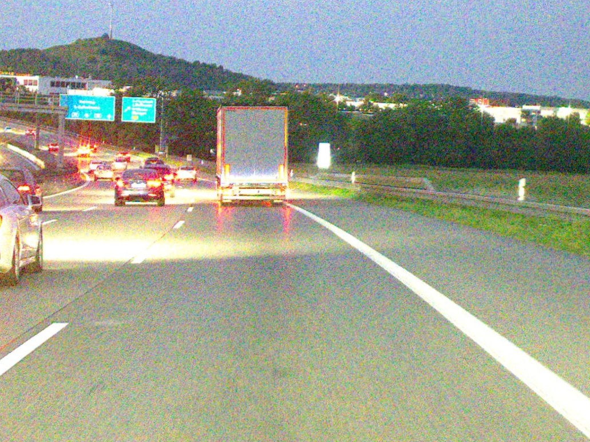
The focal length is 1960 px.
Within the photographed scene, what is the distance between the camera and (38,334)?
17569mm

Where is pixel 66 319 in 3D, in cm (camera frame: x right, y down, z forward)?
(-223, 95, 1922)

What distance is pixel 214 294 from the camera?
76.6ft

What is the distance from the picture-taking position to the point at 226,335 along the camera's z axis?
58.0 feet

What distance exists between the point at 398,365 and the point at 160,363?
6.01 feet

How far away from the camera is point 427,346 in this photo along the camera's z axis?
16.7 m

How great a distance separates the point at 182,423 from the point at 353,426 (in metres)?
1.02

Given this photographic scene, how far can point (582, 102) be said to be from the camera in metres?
31.6

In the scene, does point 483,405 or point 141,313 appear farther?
point 141,313

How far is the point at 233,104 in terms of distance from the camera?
73189 millimetres

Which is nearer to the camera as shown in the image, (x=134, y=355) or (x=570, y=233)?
(x=134, y=355)

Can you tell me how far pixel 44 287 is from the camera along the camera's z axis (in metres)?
24.4

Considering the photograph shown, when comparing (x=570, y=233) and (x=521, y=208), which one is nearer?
(x=570, y=233)

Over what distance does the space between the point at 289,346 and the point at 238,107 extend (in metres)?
56.5

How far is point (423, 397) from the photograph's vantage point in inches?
512

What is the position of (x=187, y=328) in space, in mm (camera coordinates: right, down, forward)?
(-1012, 1006, 18530)

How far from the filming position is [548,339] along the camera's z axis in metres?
17.3

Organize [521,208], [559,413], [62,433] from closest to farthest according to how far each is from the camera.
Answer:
1. [62,433]
2. [559,413]
3. [521,208]

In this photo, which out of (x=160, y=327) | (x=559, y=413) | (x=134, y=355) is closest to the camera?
(x=559, y=413)

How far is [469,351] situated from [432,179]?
5536 cm

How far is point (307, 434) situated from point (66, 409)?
1919 mm

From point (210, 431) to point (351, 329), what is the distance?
282 inches

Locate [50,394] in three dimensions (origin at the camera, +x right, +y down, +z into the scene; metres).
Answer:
(-1.62, 1.15, 13.07)
